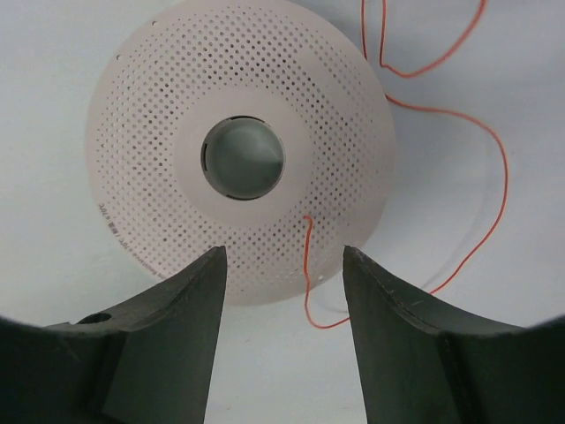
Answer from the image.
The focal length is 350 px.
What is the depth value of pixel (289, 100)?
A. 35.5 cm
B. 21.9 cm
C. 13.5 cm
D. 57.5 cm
B. 21.9 cm
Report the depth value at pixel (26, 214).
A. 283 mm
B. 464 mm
A. 283 mm
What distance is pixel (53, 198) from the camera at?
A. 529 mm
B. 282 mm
B. 282 mm
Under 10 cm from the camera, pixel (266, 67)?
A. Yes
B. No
B. No
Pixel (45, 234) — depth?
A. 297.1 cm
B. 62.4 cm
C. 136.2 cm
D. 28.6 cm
D. 28.6 cm
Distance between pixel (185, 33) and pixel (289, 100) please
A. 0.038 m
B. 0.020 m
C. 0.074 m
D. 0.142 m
C. 0.074 m
